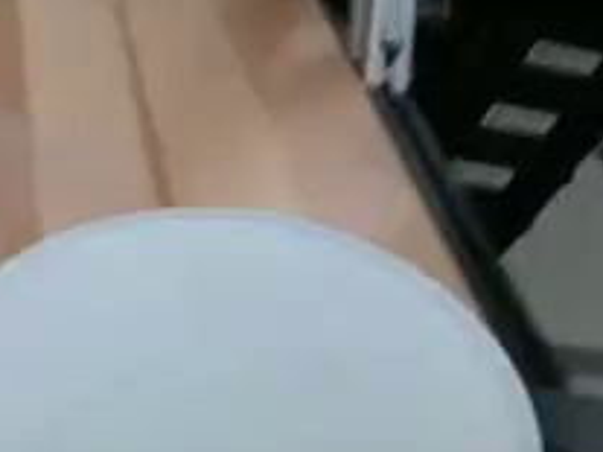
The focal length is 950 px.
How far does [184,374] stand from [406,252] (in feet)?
0.84

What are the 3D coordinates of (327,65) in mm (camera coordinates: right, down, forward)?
(9, -66, 401)

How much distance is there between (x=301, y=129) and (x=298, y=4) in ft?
0.33

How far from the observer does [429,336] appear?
79 mm

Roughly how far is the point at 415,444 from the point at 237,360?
0.01 metres

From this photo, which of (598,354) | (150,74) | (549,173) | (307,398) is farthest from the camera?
(598,354)

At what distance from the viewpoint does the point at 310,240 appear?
0.280 feet

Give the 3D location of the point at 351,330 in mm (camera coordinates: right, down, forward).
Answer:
(4, 8, 78)

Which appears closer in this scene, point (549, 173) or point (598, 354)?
point (549, 173)

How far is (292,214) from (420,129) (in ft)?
0.32

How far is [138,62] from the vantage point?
344mm

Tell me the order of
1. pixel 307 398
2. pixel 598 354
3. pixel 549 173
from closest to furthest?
pixel 307 398
pixel 549 173
pixel 598 354

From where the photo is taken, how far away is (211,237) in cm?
8.4

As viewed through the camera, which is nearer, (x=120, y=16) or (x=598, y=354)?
(x=120, y=16)

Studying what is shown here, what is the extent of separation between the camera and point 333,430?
0.231ft

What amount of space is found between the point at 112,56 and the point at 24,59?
1.41 inches

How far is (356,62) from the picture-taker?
0.41 metres

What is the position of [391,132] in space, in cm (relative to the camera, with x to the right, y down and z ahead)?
(3.3, -3.6, 38.0)

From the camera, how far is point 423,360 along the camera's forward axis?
0.08 m

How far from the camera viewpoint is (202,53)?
36.8 centimetres

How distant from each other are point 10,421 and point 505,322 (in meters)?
0.26

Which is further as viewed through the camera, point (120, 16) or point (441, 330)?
point (120, 16)

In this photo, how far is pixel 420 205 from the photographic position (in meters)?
0.35
